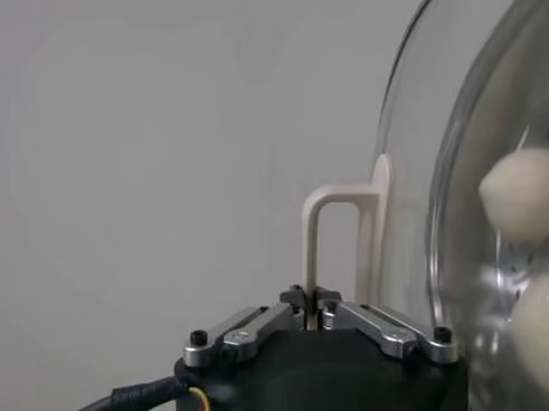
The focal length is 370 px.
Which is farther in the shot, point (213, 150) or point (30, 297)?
point (30, 297)

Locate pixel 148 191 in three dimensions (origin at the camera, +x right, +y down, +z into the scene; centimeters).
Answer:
(-19.5, -2.2, 57.7)

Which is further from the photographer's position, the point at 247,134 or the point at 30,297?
the point at 30,297

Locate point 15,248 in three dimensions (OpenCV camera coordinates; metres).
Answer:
(-0.415, 0.069, 0.601)

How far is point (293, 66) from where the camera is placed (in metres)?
0.539

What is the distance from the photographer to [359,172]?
1.829 ft

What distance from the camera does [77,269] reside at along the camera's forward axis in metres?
0.603

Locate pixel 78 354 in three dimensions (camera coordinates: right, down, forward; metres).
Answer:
(-0.331, 0.253, 0.629)

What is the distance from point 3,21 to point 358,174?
1.848 feet

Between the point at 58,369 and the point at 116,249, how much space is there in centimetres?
24.4

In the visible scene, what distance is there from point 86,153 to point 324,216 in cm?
37.8

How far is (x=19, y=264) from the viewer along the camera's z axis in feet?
1.983

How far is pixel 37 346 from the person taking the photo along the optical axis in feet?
2.063

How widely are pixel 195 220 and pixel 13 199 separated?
0.286m

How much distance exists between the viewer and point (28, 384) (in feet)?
2.111

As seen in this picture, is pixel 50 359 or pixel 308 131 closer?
pixel 308 131

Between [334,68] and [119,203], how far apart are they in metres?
0.389

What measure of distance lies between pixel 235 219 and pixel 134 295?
0.211 metres

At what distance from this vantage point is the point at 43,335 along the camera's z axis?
625 millimetres

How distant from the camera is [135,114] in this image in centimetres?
56.1

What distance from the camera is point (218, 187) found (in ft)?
1.872
